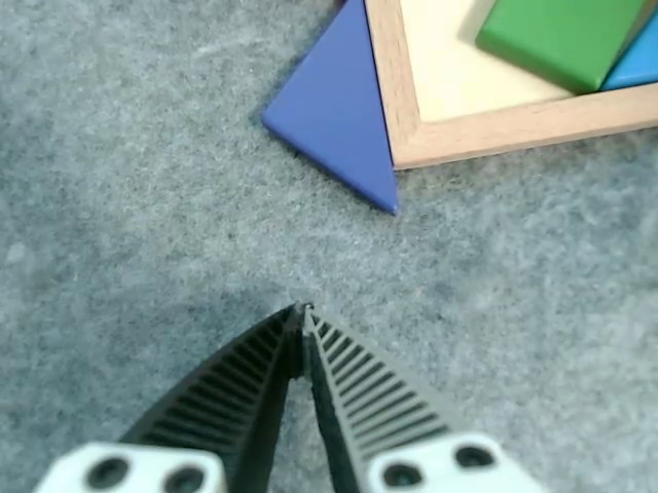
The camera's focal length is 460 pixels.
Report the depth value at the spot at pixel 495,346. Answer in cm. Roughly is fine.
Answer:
Around 13 centimetres
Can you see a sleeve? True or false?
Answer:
False
